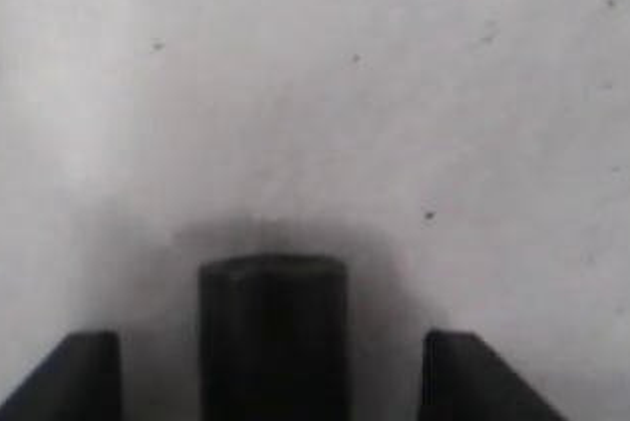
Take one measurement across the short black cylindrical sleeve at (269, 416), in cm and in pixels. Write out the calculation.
Real span ~ 1.7 cm
Endpoints: (202, 419), (351, 414)
Apparent span = sqrt((351 - 202)**2 + (419 - 414)**2) = 149 px
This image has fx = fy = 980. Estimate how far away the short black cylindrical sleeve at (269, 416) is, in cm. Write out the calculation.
Distance from the camera = focal length * real span / apparent span = 980 * 1.7 / 149 = 11.2 cm
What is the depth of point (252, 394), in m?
0.105
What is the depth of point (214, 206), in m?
0.120
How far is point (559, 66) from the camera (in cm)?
12.2
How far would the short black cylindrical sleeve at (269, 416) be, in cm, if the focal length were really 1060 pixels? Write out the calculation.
Distance from the camera = focal length * real span / apparent span = 1060 * 1.7 / 149 = 12.1 cm
